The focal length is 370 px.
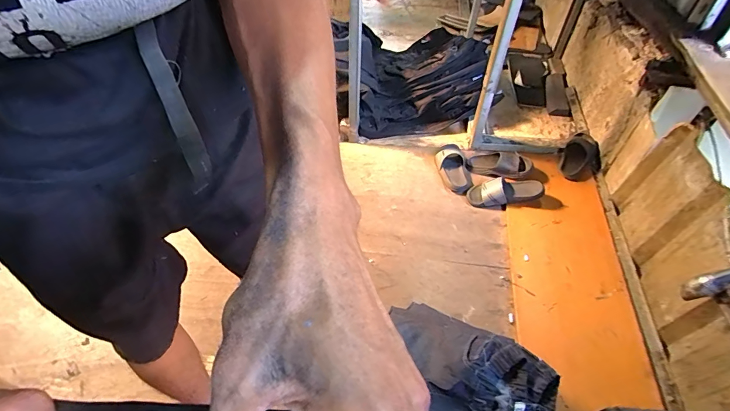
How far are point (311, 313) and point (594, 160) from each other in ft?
6.163

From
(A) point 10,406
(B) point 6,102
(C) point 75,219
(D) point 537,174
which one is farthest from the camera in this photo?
(D) point 537,174

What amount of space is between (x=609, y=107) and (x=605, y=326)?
1.054 metres

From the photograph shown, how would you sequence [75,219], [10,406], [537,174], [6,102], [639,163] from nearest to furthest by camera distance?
1. [10,406]
2. [6,102]
3. [75,219]
4. [639,163]
5. [537,174]

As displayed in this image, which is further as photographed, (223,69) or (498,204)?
(498,204)

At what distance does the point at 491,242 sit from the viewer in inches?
56.52

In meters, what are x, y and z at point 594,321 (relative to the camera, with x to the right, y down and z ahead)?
(0.745, 0.378, 1.214)

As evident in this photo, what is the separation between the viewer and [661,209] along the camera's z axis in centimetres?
129.7

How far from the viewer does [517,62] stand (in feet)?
8.573

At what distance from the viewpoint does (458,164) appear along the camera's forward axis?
1.672 metres

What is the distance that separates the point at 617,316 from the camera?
1.219m

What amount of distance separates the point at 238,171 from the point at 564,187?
1.513 m

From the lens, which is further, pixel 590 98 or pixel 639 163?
pixel 590 98

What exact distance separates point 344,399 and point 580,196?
1.731 metres

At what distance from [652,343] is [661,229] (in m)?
0.391

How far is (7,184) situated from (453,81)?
1.877 m

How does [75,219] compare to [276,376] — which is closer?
[276,376]

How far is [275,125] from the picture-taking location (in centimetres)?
20.0

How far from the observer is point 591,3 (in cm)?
228.9

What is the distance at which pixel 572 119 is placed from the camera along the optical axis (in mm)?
2002

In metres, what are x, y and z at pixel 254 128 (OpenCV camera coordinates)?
(-0.145, -0.101, 0.492)

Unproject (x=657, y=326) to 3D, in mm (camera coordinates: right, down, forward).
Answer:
(940, 389, 1201)

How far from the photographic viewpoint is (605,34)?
6.290 ft
